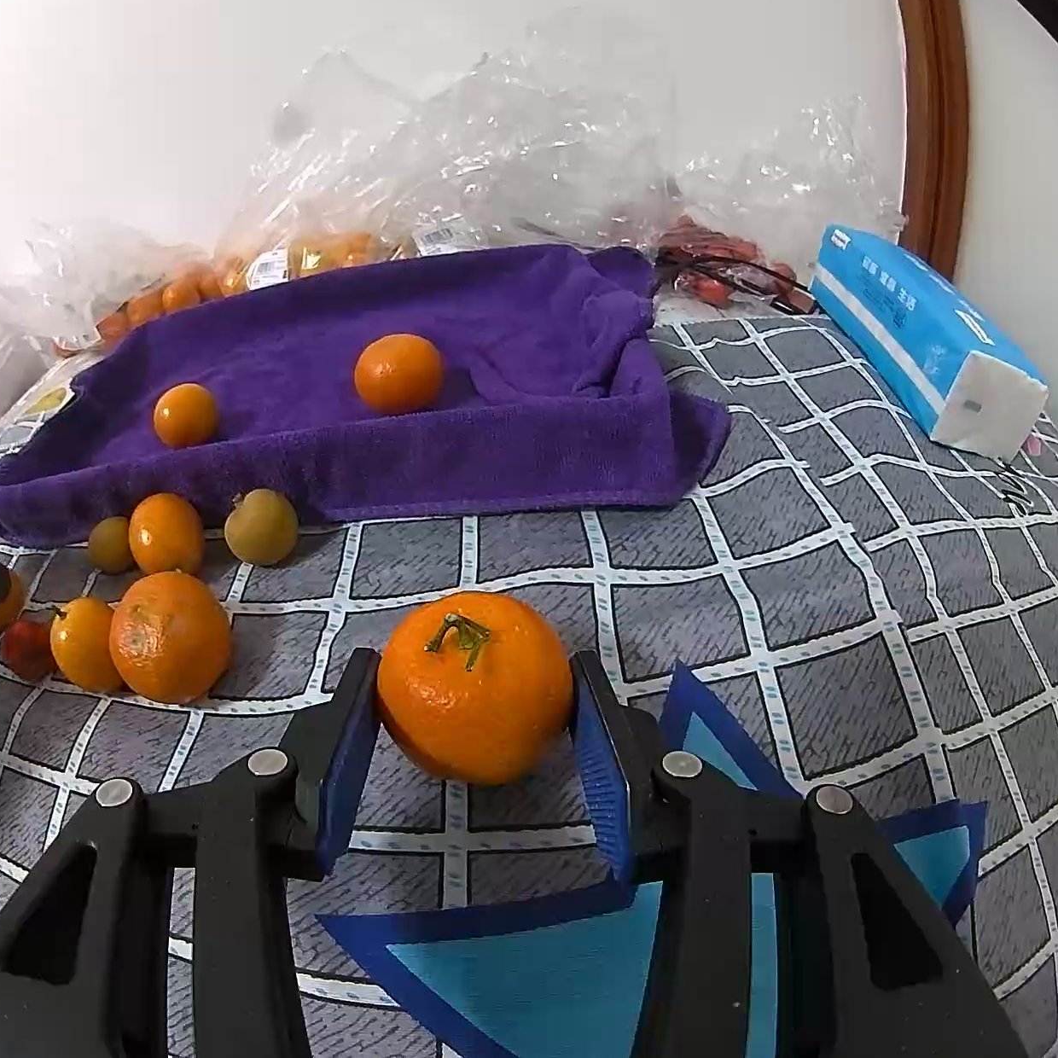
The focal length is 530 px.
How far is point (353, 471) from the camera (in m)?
0.180
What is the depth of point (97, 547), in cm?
18.1
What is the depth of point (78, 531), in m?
0.198
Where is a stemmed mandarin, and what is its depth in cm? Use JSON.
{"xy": [474, 688], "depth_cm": 9.4}
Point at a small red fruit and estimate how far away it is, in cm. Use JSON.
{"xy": [28, 647], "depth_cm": 14.2}
